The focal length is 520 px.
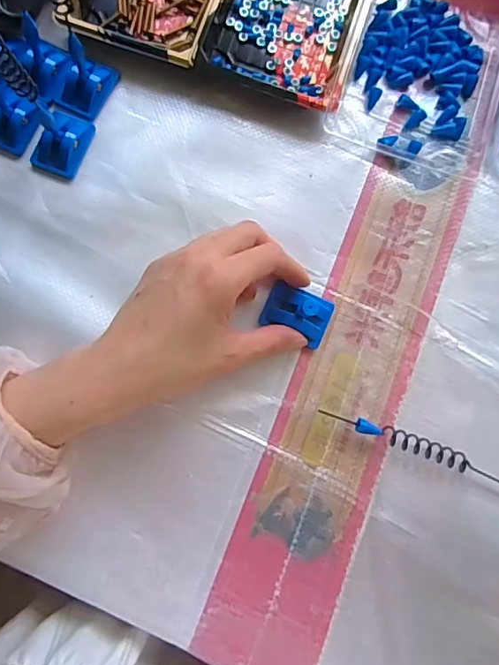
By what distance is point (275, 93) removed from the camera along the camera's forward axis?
14.59 inches

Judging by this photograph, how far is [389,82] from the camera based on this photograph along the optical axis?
383mm

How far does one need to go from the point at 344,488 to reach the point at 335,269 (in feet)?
0.476

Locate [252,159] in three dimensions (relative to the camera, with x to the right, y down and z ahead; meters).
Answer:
(0.001, -0.129, 0.366)

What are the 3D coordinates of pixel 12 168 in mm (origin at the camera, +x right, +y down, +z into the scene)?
(-171, -119, 347)

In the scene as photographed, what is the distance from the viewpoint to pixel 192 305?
0.954 feet

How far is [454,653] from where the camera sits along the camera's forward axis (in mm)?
364

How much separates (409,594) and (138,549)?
0.173m

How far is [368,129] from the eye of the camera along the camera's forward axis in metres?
0.380

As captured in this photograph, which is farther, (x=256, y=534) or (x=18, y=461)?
(x=256, y=534)

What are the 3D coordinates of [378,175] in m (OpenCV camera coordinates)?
(0.094, -0.118, 0.377)

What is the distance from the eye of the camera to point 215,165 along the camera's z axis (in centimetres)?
36.3

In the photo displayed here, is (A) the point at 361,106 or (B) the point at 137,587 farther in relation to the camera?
(A) the point at 361,106

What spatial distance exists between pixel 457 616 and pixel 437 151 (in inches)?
12.29

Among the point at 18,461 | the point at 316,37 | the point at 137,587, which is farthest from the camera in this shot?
the point at 316,37

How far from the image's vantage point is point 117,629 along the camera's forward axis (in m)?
0.361

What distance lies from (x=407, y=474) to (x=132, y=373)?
0.647 ft

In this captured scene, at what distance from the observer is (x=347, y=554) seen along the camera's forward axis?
0.354 meters

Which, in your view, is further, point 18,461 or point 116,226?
point 116,226

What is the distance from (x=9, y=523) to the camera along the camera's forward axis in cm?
28.6

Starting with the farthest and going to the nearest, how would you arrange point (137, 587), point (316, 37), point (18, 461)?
point (316, 37), point (137, 587), point (18, 461)

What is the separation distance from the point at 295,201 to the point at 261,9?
157 mm

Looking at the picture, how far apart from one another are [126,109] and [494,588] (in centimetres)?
40.7
